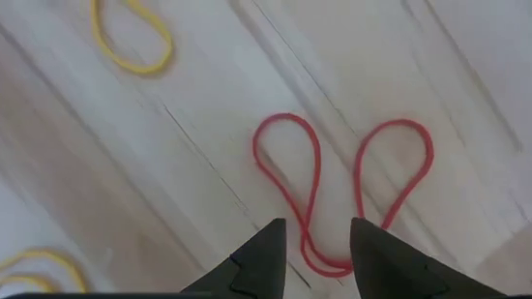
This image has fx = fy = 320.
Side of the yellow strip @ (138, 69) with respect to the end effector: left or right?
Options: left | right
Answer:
left
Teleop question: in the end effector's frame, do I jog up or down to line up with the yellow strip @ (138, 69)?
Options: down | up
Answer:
up
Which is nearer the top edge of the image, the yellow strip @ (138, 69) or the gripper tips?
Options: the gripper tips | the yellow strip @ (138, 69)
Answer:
the yellow strip @ (138, 69)
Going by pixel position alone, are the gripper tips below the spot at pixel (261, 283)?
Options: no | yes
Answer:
no
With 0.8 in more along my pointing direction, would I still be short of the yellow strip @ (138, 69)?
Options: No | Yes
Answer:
Yes
